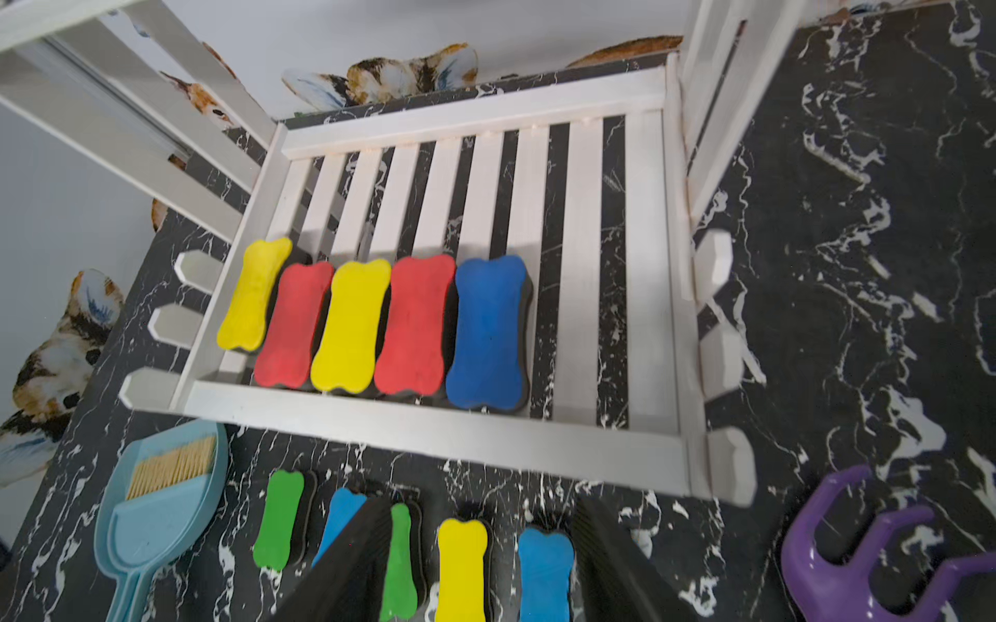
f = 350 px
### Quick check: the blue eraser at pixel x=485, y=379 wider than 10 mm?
Yes.

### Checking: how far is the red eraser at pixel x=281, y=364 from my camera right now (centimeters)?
Around 19.2 cm.

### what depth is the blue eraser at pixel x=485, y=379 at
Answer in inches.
Around 6.1 in.

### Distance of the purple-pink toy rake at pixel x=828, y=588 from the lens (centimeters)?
Around 20.6 cm.

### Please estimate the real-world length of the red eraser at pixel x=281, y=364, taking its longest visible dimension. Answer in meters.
Around 0.067 m.

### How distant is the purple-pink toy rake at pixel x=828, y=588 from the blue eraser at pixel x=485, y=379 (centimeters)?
Around 24.3 cm.

